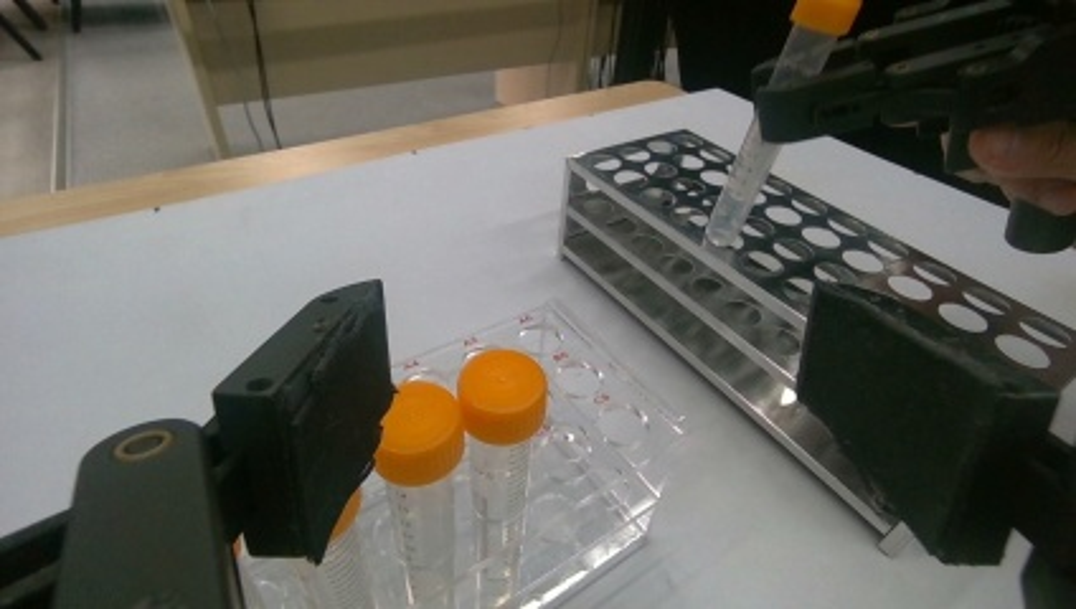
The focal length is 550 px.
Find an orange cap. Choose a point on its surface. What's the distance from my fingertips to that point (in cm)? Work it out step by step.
Where the fingertips would meet: at (587, 314), depth ≈ 11.2 cm
Orange cap: at (503, 376), depth ≈ 12.8 cm
Ahead = object depth − fingertip depth = 12.8 − 11.2 = 1.6 cm
Right of the fingertips ≈ -1.8 cm
Down from the fingertips ≈ 1.5 cm
Distance = √(ahead² + right² + down²) = √(1.6² + (-1.8)² + 1.5²) = 2.8 cm
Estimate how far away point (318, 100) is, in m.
2.233
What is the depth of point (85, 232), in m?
0.364
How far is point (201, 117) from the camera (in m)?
2.179
